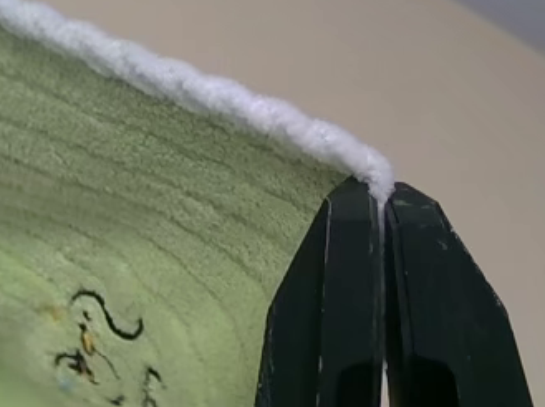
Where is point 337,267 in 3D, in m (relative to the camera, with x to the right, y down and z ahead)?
(0.010, 0.009, 0.097)

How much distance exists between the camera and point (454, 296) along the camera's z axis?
8.9 centimetres

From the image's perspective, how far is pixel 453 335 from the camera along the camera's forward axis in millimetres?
83

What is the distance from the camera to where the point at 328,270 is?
0.096 metres

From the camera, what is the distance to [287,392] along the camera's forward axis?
8.1 cm

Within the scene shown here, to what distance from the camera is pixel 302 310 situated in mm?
93

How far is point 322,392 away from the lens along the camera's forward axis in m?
0.079

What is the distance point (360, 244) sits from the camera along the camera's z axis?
0.333ft

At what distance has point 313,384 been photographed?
0.266 feet

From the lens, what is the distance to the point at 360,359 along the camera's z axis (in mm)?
82
